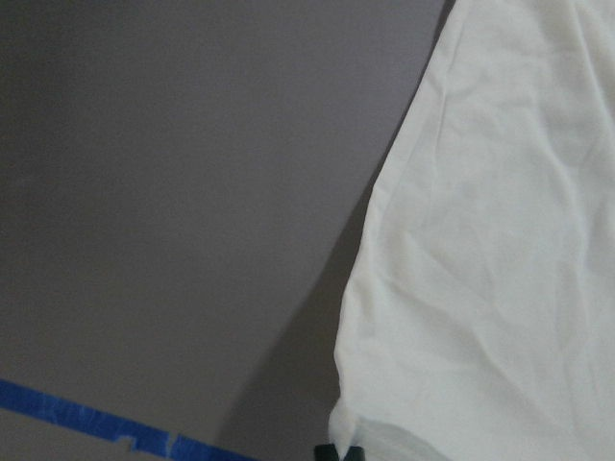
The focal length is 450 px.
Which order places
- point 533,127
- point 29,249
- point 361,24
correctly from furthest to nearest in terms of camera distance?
point 533,127 > point 361,24 > point 29,249

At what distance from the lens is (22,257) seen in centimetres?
17.0

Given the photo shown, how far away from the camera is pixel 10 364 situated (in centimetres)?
16.8

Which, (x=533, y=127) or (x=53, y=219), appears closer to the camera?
(x=53, y=219)

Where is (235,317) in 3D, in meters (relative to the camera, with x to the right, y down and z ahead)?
(-0.030, 0.035, 0.187)

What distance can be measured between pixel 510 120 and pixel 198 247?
0.162m

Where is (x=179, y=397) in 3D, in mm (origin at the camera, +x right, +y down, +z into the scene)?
(-52, 67, 181)

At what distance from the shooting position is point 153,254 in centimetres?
18.1

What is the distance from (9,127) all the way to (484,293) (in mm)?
216

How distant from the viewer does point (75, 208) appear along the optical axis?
6.87 inches

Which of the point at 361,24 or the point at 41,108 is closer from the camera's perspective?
the point at 41,108

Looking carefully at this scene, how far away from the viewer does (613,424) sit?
9.02 inches

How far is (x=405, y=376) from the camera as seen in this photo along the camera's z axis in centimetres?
20.2

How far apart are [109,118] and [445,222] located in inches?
6.05

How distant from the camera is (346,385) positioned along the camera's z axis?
0.603ft

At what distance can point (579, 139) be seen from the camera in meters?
0.229

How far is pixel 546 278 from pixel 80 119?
22.5 centimetres

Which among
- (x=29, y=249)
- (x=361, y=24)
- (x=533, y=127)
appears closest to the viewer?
(x=29, y=249)

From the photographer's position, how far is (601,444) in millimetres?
227

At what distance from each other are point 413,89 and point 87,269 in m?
0.162

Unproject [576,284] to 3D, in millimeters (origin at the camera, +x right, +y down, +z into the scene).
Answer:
(137, 26, 227)

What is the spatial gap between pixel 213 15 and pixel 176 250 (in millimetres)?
100

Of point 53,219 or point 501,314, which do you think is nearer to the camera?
point 53,219
